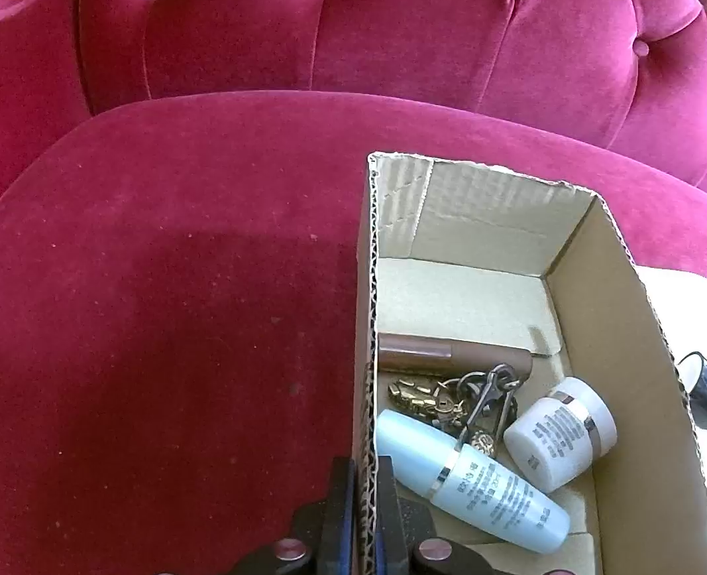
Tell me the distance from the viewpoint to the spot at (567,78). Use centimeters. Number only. 36.4
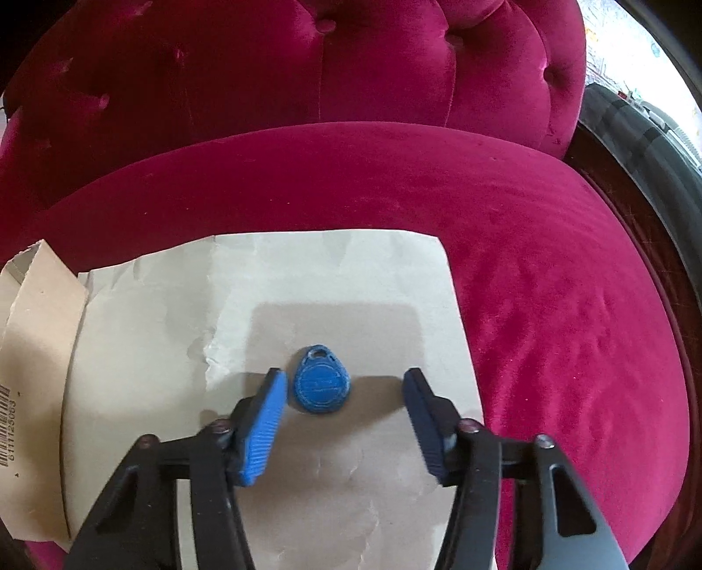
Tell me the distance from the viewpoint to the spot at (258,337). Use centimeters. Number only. 13.1
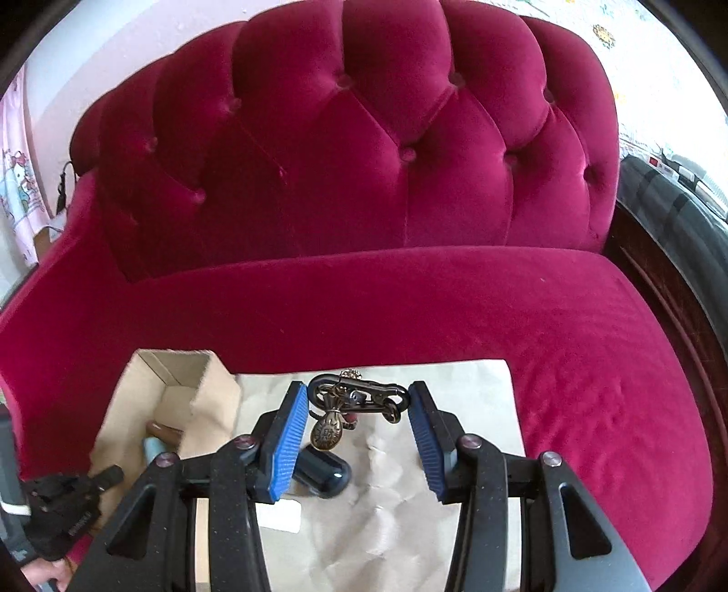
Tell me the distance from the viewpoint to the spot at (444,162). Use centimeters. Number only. 36.1
